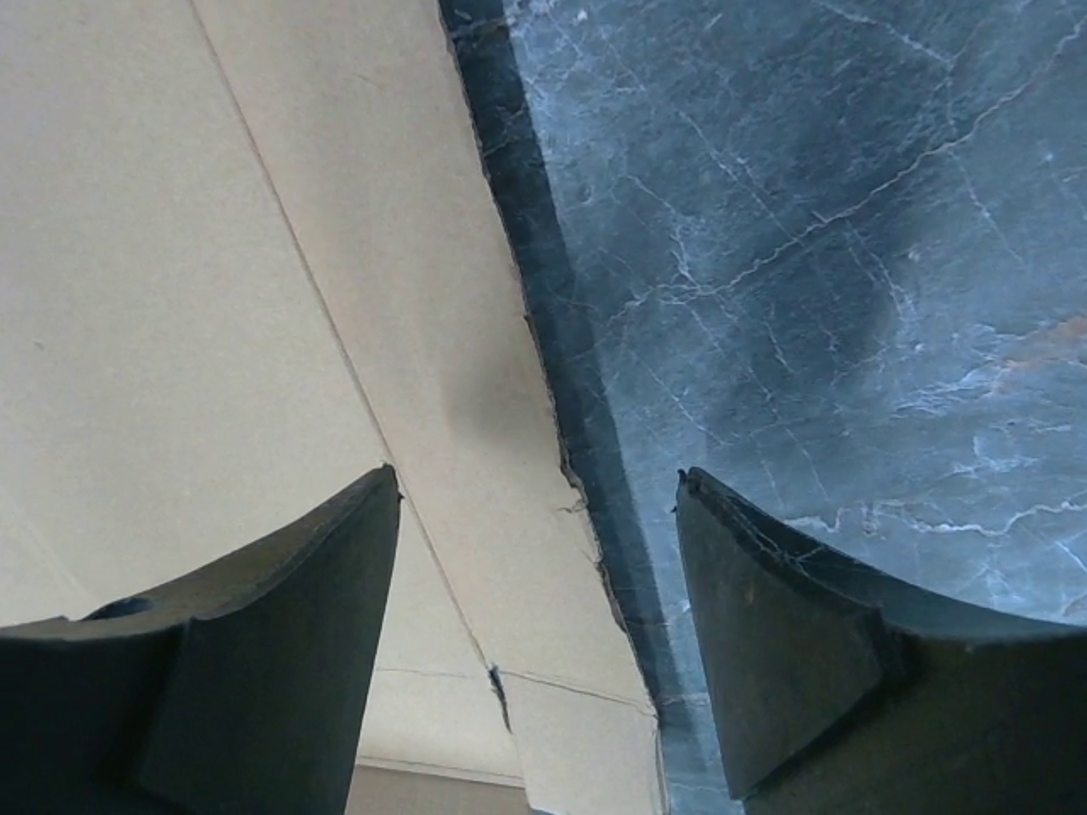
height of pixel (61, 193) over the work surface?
It's 0.0 cm up.
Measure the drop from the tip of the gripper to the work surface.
I'd estimate 2.1 cm.
